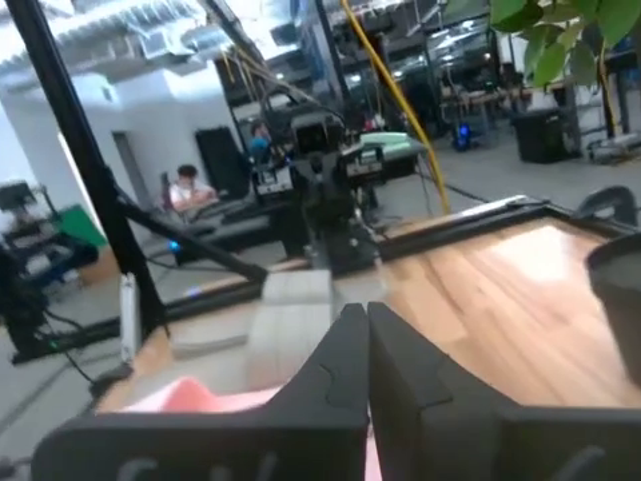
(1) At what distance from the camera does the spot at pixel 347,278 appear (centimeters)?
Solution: Approx. 75.5 centimeters
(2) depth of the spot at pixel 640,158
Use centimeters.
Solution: Approx. 400.6 centimeters
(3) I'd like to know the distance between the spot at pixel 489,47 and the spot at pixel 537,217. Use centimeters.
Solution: Approx. 529.5 centimeters
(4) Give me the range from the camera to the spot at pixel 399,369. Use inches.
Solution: Approx. 2.8 inches
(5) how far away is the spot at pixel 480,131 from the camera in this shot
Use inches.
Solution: Approx. 215.7 inches
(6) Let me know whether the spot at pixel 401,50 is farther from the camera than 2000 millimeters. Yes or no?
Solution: Yes
